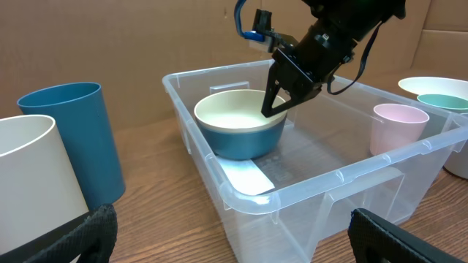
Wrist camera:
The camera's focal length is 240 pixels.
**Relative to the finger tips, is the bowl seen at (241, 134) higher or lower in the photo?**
Higher.

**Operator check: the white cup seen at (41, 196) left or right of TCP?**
Left.

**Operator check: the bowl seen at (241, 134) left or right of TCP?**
Right.

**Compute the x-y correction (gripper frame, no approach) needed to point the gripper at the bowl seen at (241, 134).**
1.0 centimetres right, 9.2 centimetres down.

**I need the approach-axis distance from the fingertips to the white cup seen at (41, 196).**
~8.8 centimetres.

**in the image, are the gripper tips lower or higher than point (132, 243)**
Higher.

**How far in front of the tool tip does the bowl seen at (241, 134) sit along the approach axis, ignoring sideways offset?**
~25.7 centimetres.

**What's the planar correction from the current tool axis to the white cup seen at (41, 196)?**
16.9 centimetres left, 6.9 centimetres down.

